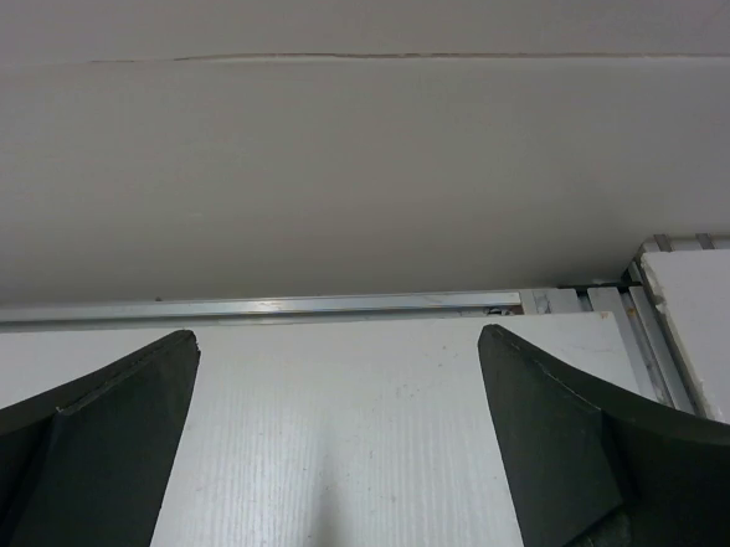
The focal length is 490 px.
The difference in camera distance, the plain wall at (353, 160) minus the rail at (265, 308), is -47 millimeters.
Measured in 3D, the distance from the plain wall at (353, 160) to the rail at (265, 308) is 114 millimeters.
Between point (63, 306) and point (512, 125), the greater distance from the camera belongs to point (63, 306).
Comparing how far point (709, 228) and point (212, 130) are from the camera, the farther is point (709, 228).
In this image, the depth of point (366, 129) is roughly 257 millimeters.
